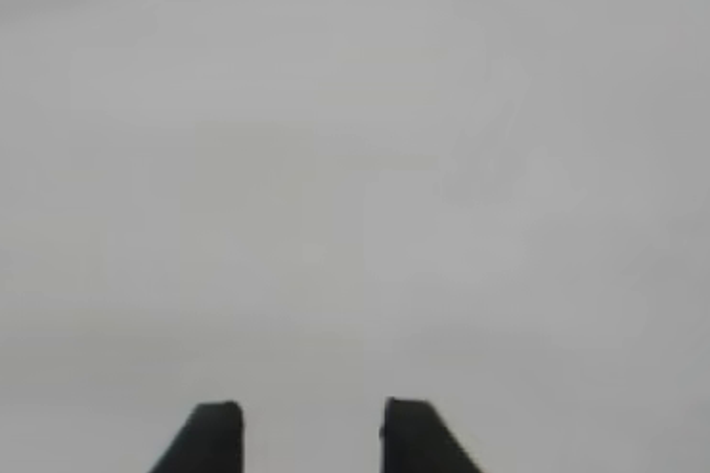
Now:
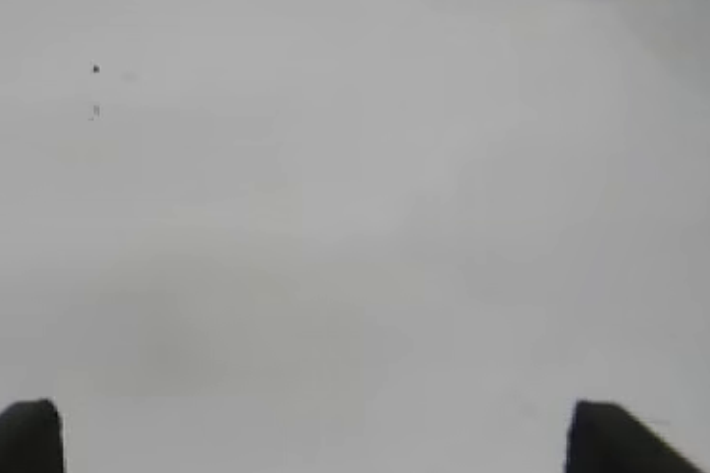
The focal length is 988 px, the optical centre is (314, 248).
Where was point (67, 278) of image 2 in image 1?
out of view
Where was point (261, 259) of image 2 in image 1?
out of view
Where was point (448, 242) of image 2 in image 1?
out of view
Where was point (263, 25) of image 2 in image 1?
out of view
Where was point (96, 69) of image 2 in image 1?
out of view
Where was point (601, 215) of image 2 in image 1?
out of view
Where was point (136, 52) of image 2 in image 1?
out of view
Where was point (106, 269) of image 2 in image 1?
out of view
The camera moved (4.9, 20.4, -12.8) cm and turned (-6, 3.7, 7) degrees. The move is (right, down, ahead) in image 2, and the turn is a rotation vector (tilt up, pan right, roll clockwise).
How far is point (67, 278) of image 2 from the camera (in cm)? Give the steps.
In image 1: out of view, so can't triangulate
Estimated depth ≈ 36.0 cm
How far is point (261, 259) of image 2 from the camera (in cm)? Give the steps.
In image 1: out of view, so can't triangulate
Estimated depth ≈ 36.3 cm
